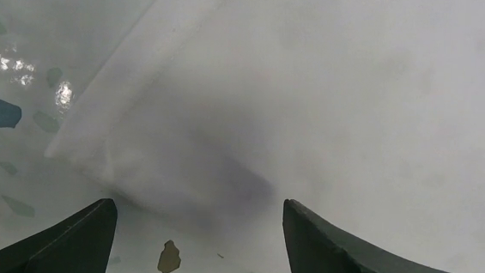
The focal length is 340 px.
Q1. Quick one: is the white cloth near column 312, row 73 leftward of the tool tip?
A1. No

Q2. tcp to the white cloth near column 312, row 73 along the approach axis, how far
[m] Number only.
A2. 0.043

